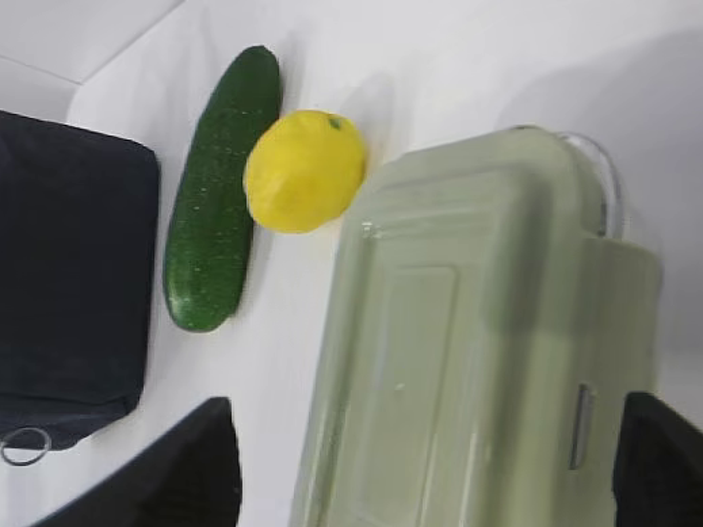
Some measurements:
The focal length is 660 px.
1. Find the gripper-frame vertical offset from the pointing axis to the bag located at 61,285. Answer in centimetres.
down: 10.3
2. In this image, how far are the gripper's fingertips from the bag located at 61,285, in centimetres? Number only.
40.9
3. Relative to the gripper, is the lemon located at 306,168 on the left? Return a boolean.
true
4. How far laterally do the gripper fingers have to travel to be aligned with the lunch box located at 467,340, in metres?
right: 0.011
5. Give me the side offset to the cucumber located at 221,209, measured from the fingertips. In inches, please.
left: 4.2
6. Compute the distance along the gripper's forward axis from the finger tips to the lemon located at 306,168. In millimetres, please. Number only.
188
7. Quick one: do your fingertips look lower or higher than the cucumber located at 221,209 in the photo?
lower
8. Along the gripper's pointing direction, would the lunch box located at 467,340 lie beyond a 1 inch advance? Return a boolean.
true
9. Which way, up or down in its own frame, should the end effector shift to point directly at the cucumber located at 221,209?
down
